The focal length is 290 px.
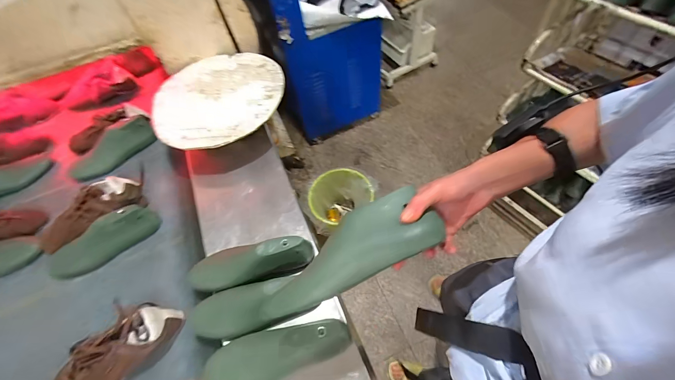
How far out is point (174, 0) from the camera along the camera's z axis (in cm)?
75.7

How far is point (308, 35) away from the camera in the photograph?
117.3 cm

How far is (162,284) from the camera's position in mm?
680

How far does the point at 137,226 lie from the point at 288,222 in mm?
364

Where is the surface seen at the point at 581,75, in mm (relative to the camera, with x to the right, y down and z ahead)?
(762, -357, 914)

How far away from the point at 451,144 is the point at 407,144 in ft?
0.737

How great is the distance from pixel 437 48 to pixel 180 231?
5.895 feet

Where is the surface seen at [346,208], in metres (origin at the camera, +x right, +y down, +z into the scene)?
(0.043, 0.088, 1.404)

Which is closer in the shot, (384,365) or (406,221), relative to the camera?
(406,221)

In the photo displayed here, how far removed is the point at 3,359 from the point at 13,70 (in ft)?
2.266

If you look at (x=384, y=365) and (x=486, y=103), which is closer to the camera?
(x=384, y=365)

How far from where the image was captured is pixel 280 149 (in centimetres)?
145.0

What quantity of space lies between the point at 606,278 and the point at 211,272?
60.2 centimetres

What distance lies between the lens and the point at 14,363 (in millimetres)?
619

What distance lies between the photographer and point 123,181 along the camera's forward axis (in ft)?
2.538

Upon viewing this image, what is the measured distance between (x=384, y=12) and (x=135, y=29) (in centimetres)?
86.6

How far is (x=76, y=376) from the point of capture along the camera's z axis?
0.543 meters

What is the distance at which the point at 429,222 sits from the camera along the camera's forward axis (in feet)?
1.174

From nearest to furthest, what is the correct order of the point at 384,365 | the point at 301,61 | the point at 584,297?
the point at 584,297, the point at 384,365, the point at 301,61

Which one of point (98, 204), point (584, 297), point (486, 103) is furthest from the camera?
point (486, 103)

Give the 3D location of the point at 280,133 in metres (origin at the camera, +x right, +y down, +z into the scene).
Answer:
(-0.287, -0.284, 1.471)

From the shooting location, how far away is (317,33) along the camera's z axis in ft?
3.883

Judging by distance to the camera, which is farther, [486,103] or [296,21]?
[486,103]
